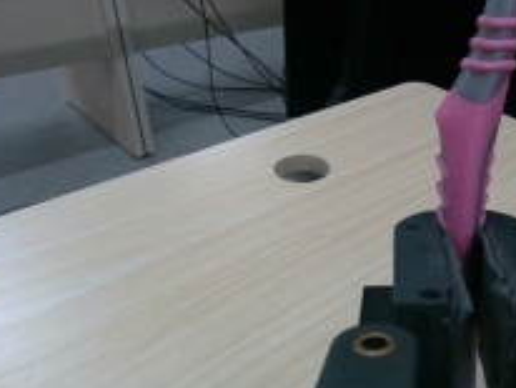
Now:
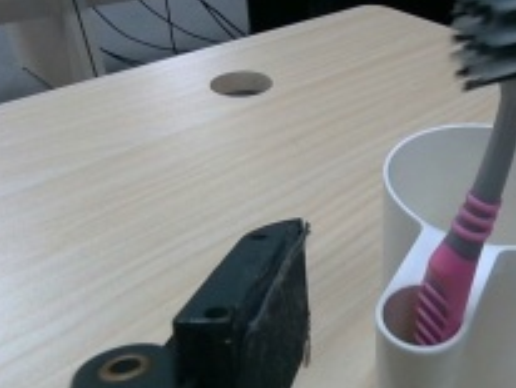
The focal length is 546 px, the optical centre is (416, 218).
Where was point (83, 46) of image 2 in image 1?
[129, 89]
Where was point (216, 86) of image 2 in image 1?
[280, 170]
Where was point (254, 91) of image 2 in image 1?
[315, 176]
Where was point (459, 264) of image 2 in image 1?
moved
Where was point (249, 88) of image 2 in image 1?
[310, 173]
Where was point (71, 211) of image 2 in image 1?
[164, 300]
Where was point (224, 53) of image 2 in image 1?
[284, 134]
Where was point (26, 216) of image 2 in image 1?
[126, 304]
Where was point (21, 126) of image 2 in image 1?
[112, 210]
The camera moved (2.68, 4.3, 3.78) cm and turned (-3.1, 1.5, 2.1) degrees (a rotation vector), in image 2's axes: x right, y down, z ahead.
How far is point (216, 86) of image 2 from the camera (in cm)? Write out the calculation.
Same point in image 1: (280, 170)
Lens distortion: small
With the camera's turn undone = (280, 170) rotated by (3.1, -1.5, -2.1) degrees = (262, 145)
Disparity in y = 145 - 86 = 59 px
Pixels from centre = 145 - 218 = -73 px
Depth = (focal length · move down - pixels from centre · move ahead) / disparity = (546 · 4.3 - (-73) · 3.78) / 59 = (2347.8 - (-275.94)) / 59 = 2623.74 / 59 = 44.5 cm
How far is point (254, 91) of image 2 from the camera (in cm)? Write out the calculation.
Same point in image 1: (315, 176)
Lens distortion: small
With the camera's turn undone = (315, 176) rotated by (3.1, -1.5, -2.1) degrees = (298, 150)
Disparity in y = 150 - 91 = 59 px
Pixels from centre = 150 - 218 = -68 px
Depth = (focal length · move down - pixels from centre · move ahead) / disparity = (546 · 4.3 - (-68) · 3.78) / 59 = (2347.8 - (-257.04)) / 59 = 2604.84 / 59 = 44.1 cm
